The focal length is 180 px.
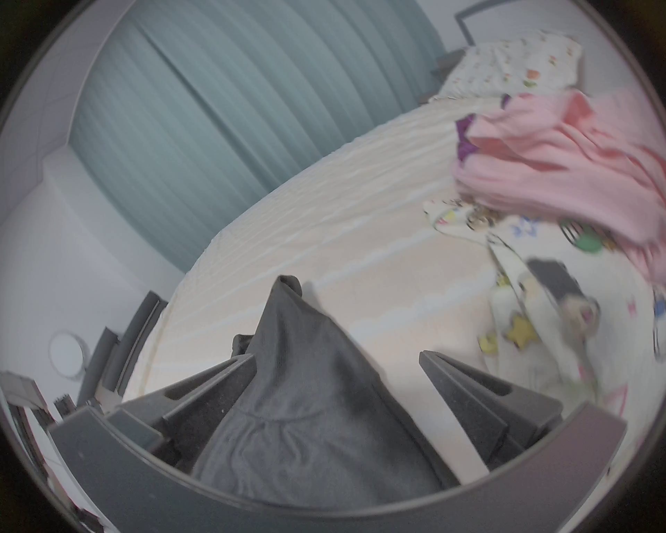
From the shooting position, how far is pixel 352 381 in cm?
11.4

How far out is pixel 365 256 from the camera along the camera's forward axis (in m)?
0.204

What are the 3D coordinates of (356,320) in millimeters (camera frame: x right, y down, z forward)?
(21, 48, 156)

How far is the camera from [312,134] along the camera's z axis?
1.031 metres

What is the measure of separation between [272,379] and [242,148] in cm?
144.2

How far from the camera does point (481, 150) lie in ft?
0.358

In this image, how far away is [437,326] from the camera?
116mm

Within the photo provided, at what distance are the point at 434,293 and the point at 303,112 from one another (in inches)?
51.81

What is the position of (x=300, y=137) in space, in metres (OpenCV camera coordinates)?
(-0.221, -0.865, 1.044)

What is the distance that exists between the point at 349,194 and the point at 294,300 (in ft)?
0.851

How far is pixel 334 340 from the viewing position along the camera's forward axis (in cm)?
14.2

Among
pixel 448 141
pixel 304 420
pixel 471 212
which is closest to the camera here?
pixel 304 420

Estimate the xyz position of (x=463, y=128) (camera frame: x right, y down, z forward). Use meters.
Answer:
(0.191, -0.201, 0.185)

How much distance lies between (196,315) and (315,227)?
0.380 m

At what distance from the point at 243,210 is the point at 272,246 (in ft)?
4.173

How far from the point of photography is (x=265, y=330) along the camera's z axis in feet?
0.538

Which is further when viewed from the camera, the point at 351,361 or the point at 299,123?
the point at 299,123

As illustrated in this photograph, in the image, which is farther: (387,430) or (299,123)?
(299,123)

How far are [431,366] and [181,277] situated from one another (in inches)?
105.79

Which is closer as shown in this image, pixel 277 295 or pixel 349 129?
pixel 277 295

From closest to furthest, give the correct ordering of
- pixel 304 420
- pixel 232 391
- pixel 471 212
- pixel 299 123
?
pixel 232 391, pixel 304 420, pixel 471 212, pixel 299 123

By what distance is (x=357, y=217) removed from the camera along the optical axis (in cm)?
27.0

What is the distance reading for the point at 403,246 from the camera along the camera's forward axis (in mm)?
183
